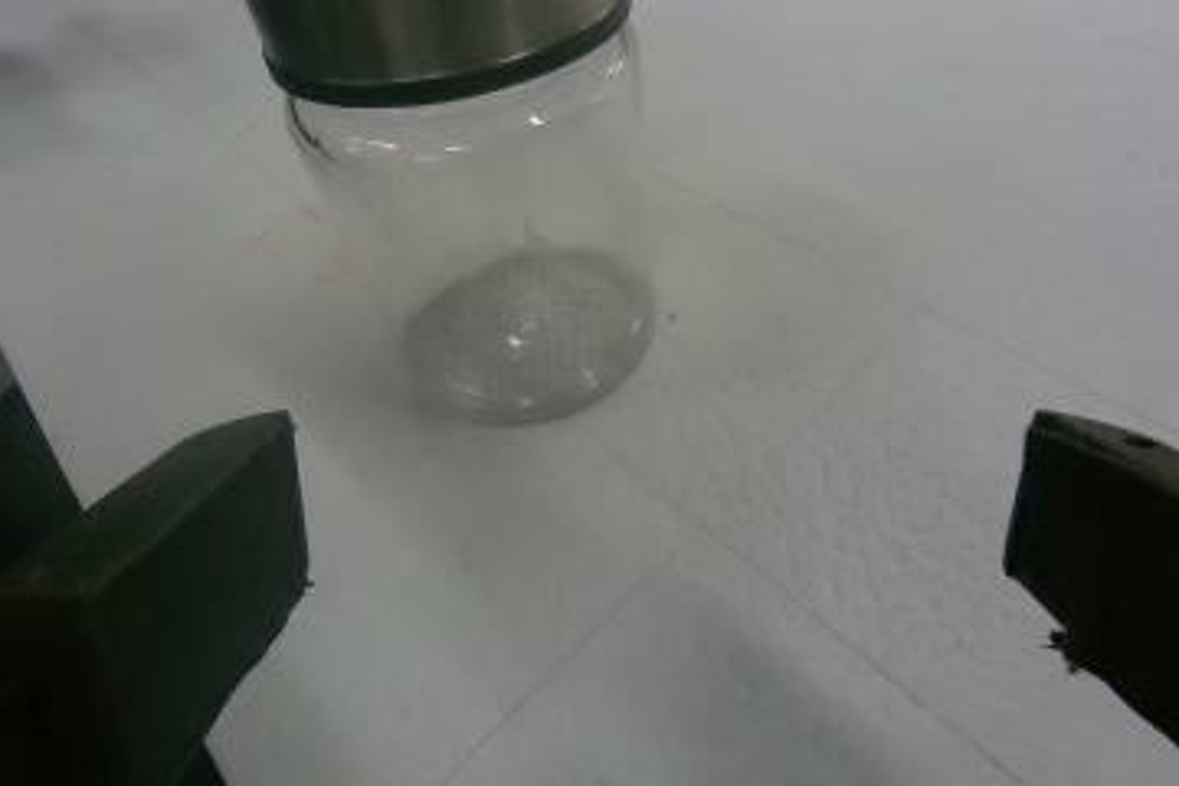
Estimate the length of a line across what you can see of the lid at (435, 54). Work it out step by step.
Physical size ≈ 5.6 cm
Opposite edges: (266, 54), (584, 54)
Size in pixels = 584 − 266 = 318 px
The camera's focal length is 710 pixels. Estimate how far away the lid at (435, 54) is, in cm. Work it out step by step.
Depth = focal length × physical size ÷ size in pixels = 710 × 5.6 ÷ 318 = 12.5 cm
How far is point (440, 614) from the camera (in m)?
0.161
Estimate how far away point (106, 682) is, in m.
0.054
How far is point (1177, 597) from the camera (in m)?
0.067
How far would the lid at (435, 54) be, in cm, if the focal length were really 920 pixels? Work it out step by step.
Depth = focal length × physical size ÷ size in pixels = 920 × 5.6 ÷ 318 = 16.2 cm
